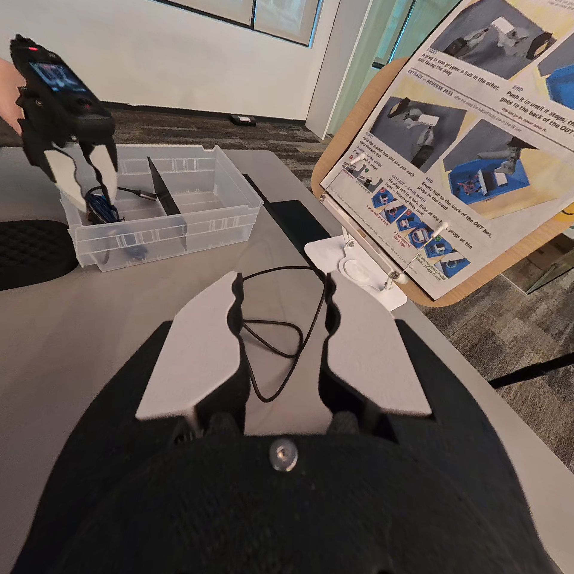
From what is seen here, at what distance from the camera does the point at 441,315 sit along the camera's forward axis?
5.340ft

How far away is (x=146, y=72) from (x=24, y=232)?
2.625m

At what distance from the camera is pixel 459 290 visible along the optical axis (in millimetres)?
320

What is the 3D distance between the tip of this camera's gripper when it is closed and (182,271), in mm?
341

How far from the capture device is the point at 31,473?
0.779 feet

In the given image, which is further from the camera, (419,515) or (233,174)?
(233,174)

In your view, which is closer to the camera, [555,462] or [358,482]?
[358,482]

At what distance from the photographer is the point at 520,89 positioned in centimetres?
27.8

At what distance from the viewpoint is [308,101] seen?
3081 mm

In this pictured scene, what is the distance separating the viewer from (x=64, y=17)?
1.684 metres

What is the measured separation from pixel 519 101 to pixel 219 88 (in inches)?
118.59

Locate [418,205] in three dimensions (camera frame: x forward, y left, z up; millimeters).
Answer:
(350, -190, 119)

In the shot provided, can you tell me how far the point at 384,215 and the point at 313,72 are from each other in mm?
3478

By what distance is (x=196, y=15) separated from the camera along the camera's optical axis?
6.623 feet

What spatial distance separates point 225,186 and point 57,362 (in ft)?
1.392

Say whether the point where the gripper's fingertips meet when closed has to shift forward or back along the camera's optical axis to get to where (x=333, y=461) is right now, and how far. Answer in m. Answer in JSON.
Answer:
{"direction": "back", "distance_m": 0.096}

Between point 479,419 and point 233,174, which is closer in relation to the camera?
point 479,419

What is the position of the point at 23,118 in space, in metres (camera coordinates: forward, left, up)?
(0.292, 0.320, 0.205)

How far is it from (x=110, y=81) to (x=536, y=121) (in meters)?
2.938

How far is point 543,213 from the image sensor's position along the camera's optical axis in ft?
0.871

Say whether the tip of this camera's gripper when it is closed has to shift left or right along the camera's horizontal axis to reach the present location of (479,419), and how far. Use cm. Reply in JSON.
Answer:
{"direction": "right", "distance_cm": 4.9}

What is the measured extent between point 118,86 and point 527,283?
13.337ft

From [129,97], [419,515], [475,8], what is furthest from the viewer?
[129,97]

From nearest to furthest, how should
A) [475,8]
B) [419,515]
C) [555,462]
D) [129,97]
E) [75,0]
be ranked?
[419,515] < [475,8] < [555,462] < [75,0] < [129,97]

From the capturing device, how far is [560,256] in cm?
235.8

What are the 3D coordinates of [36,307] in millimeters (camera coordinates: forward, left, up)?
(330, 343, -28)

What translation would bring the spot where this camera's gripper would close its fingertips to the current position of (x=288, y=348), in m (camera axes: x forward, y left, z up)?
(0.248, -0.004, -0.108)
